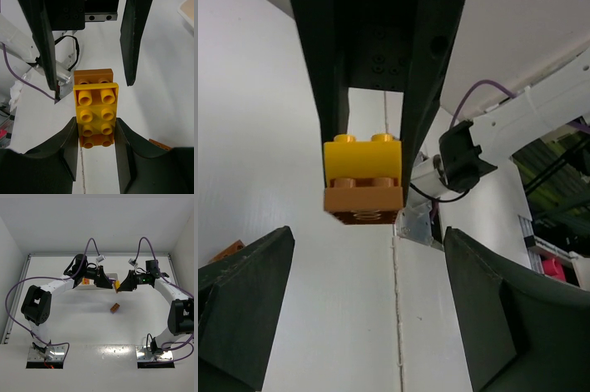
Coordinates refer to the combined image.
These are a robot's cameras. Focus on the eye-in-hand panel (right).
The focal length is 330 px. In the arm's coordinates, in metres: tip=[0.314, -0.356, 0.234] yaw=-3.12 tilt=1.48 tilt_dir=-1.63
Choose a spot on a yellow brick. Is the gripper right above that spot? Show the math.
Yellow brick: pixel (362, 159)
Going straight down, the gripper lands at: (213, 321)
Gap right in the image ~ -0.020 m (measured parallel to the ground, though from here the point appears right of the landing spot)
Gap up in the image ~ 0.020 m
Image right, in the arm's axes = (cos(yaw), sin(yaw)) = (cos(-3.12), sin(-3.12)) = (-1.000, -0.022)
Image up, in the arm's axes = (-sin(yaw), cos(yaw)) = (0.022, -1.000)
Move = gap right * image right + gap up * image up = -0.020 * (-1.000, -0.022) + 0.020 * (0.022, -1.000) = (0.020, -0.020) m
Target = tip + move = (0.314, -0.356) + (0.020, -0.020) = (0.334, -0.376) m
Length of the move = sqrt(0.020**2 + (-0.020)**2) = 0.028 m
Lined up (within 0.02 m)? 0.028 >= 0.02, so no
